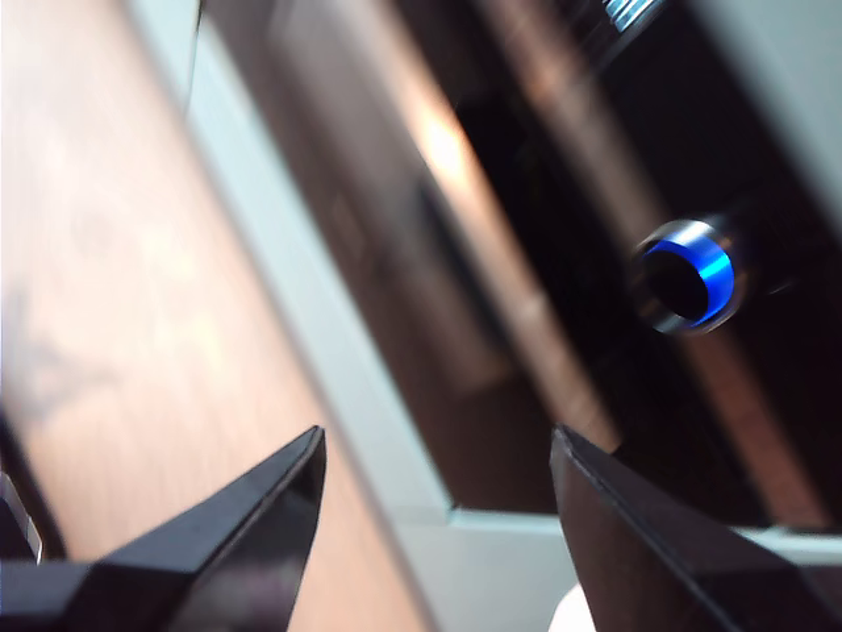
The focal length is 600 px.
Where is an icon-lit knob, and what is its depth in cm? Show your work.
Location: (688, 282)
Edge pixels: (688, 220), (688, 332)
Span in the image = 332 - 220 = 112 px
True span ≈ 5.2 cm
Distance from the camera = focal length * true span / span in the image = 600 * 5.2 / 112 = 27.9 cm
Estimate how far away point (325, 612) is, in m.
0.538
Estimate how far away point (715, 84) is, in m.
0.240
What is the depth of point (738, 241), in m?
0.257
